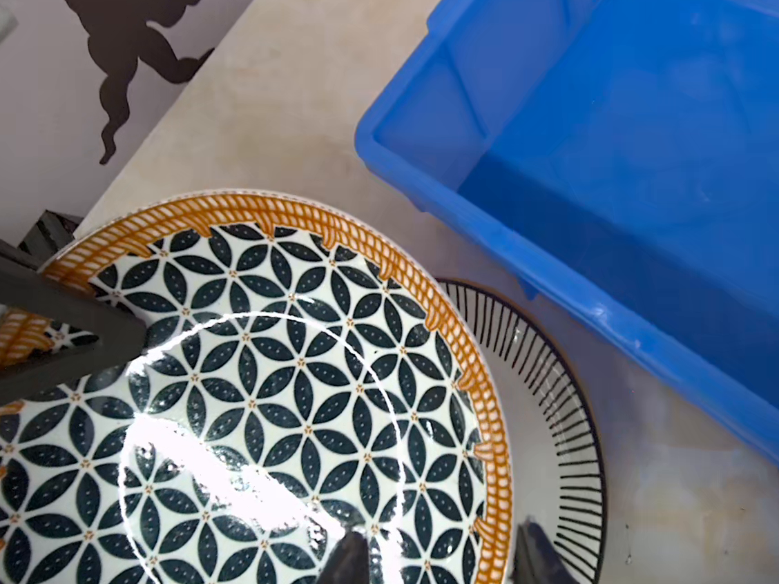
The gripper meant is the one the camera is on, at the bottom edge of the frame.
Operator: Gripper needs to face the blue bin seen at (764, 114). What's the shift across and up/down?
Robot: 7.5 in right, 1.9 in up.
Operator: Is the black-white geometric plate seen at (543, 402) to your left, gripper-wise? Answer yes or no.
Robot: No.
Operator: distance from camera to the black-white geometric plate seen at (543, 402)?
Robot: 10.2 in.
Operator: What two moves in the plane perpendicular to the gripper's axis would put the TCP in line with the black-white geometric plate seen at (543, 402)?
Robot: 2.4 in right, 3.3 in down.
